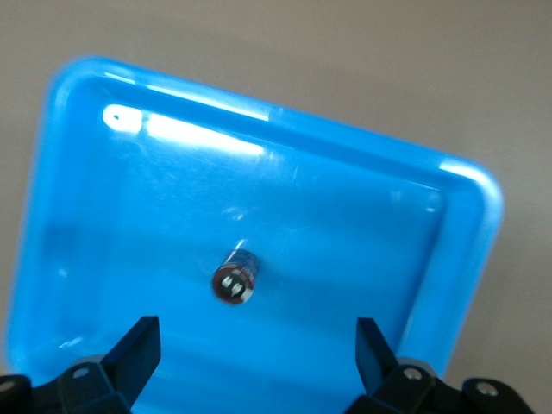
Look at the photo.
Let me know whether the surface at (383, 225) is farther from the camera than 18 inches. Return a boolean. false
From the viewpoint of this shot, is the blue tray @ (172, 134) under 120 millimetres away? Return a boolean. false
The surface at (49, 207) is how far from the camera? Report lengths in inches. Close to 9.7 inches.
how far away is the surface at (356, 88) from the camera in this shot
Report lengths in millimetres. The surface at (356, 88) sits about 256 millimetres away.
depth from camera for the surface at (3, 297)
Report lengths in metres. Roughly 0.282 metres.
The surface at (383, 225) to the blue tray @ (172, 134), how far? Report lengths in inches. Best guess: 7.2 inches.
